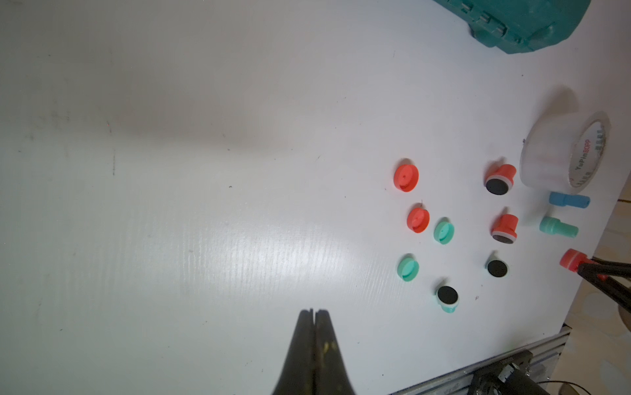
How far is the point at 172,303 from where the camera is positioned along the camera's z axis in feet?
0.56

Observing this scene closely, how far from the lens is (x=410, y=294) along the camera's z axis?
28.2cm

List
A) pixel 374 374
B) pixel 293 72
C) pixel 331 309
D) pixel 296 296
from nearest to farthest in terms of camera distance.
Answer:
pixel 293 72, pixel 296 296, pixel 331 309, pixel 374 374

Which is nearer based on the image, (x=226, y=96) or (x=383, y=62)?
(x=226, y=96)

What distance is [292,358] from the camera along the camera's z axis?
0.222 feet

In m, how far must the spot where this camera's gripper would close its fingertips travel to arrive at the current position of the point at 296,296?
0.13

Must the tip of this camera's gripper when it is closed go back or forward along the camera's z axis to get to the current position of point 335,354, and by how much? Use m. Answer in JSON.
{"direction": "back", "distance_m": 0.026}

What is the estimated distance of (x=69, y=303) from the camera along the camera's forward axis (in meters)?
0.15

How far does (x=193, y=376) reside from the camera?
0.638 feet

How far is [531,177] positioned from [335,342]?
37.8cm

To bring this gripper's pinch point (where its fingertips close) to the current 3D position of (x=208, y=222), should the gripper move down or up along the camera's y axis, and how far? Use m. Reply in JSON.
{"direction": "up", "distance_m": 0.033}

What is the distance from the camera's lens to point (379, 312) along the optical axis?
0.27m

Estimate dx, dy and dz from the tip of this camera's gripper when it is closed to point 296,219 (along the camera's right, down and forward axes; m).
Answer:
(-0.017, -0.032, 0.101)

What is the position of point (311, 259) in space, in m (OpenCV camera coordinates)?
(-0.003, 0.057, 0.212)

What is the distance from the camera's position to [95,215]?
0.463 ft

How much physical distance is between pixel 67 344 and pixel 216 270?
4.05 inches

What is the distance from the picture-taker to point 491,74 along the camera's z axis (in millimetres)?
244

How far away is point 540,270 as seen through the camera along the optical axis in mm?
415

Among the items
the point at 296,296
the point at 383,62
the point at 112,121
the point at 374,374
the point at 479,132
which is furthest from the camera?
the point at 374,374

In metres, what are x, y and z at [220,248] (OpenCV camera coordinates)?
(-0.076, 0.038, 0.176)

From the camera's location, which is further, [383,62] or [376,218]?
[376,218]

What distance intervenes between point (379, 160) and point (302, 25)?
0.12 m

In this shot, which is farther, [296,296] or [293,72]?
[296,296]

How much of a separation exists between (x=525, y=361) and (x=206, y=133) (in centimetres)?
72.7

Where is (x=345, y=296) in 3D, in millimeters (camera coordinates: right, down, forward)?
(34, 101, 240)

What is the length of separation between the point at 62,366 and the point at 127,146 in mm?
153

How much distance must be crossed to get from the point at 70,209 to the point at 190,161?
0.07 metres
